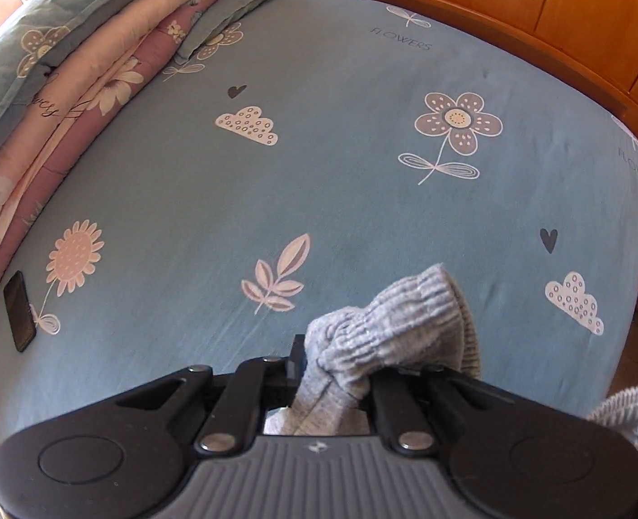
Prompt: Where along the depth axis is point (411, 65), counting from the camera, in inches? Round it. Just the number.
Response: 22

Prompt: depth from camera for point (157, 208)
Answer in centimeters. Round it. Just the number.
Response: 51

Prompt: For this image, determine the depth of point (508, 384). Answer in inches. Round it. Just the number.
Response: 14

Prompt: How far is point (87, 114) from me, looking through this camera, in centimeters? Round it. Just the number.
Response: 55

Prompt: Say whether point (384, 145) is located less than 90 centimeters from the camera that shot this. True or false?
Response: True

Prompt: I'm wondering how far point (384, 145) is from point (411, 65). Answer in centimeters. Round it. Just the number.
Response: 23

